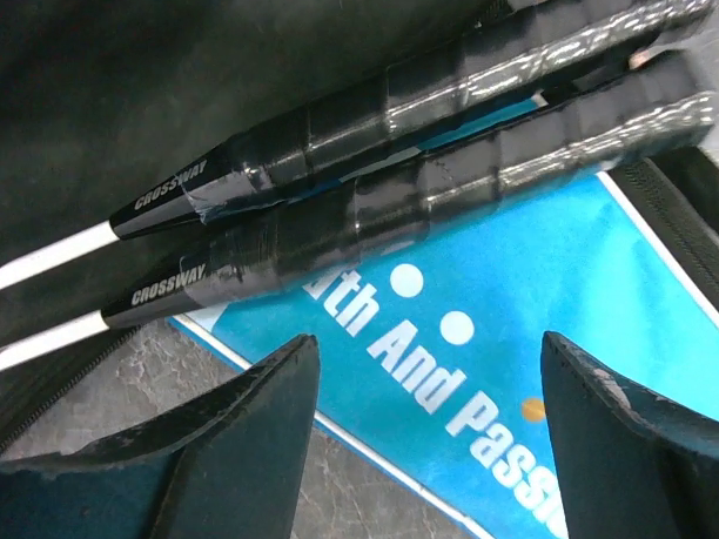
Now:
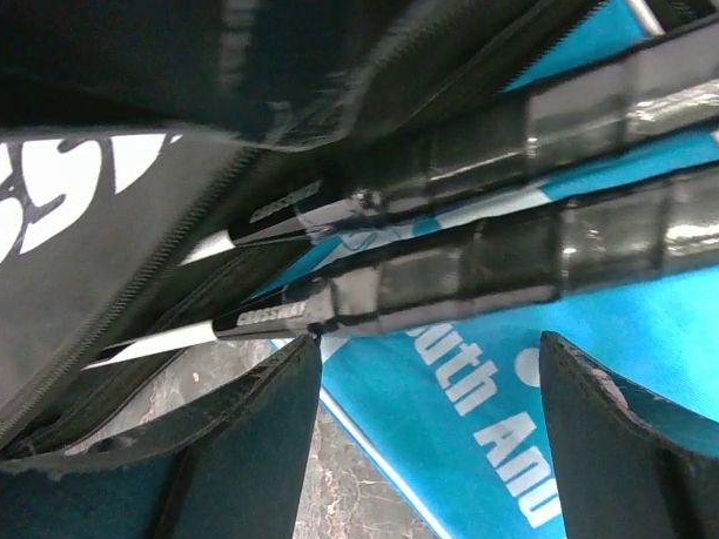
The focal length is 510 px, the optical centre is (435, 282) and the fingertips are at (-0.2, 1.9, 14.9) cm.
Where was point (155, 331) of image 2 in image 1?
[27, 336]
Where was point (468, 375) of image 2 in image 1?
[352, 300]
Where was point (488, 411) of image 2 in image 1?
[374, 327]
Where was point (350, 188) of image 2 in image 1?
[235, 163]
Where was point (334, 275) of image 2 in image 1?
[232, 238]
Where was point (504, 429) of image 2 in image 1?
[391, 338]
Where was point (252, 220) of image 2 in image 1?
[136, 206]
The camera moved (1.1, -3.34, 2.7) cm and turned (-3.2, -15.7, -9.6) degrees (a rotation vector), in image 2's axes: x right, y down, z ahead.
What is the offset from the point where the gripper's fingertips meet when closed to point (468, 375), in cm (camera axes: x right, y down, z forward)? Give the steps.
Same point in image 1: (352, 300)
Lens distortion: small
Without the rotation = (352, 300) rotated by (3.2, 15.7, 9.6) degrees = (493, 269)
Disparity in y = 269 − 375 = -106 px
Pixels from centre = 269 − 282 = -13 px
Depth = (focal length × move down − pixels from centre × move ahead) ÷ disparity = (510 × (-3.34) − (-13) × 2.7) ÷ (-106) = (-1703.4 − (-35.1)) ÷ (-106) = -1668.3 ÷ (-106) = 15.7 cm
Right of the camera = (x − centre x) × depth ÷ focal length = (468 − 435) × 15.7 ÷ 510 = 1.0 cm
Down from the camera = (y − centre y) × depth ÷ focal length = (375 − 282) × 15.7 ÷ 510 = 2.9 cm
From the fingertips = (right, down, depth) − fingertips = (1.0, 2.9, 15.7) − (-0.2, 1.9, 14.9) = (1.2, 1.0, 0.8) cm
Would closing now pinch that exact spot? maybe
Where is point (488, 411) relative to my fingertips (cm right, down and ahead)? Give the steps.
Same point in image 1: (374, 327)
Lens distortion: small
Without the rotation = (374, 327) rotated by (3.2, 15.7, 9.6) degrees = (510, 299)
Disparity in y = 299 − 411 = -112 px
Pixels from centre = 299 − 282 = 17 px
Depth = (focal length × move down − pixels from centre × move ahead) ÷ disparity = (510 × (-3.34) − 17 × 2.7) ÷ (-112) = (-1703.4 − 45.9) ÷ (-112) = -1749.3 ÷ (-112) = 15.6 cm
Right of the camera = (x − centre x) × depth ÷ focal length = (488 − 435) × 15.6 ÷ 510 = 1.6 cm
Down from the camera = (y − centre y) × depth ÷ focal length = (411 − 282) × 15.6 ÷ 510 = 3.9 cm
From the fingertips = (right, down, depth) − fingertips = (1.6, 3.9, 15.6) − (-0.2, 1.9, 14.9) = (1.8, 2.0, 0.7) cm
Would closing now pinch that exact spot? no
